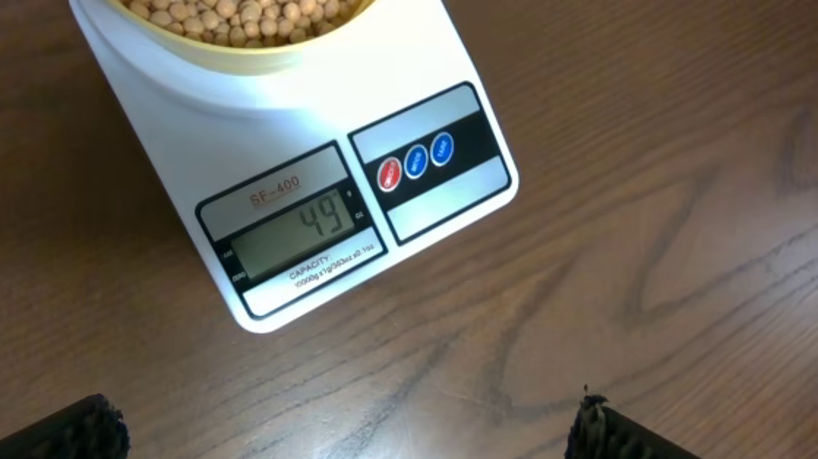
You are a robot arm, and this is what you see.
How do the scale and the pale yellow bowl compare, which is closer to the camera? That's the pale yellow bowl.
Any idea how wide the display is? Something like 2.0 centimetres.
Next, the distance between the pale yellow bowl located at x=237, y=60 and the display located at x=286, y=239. That's roughly 7.3 centimetres.
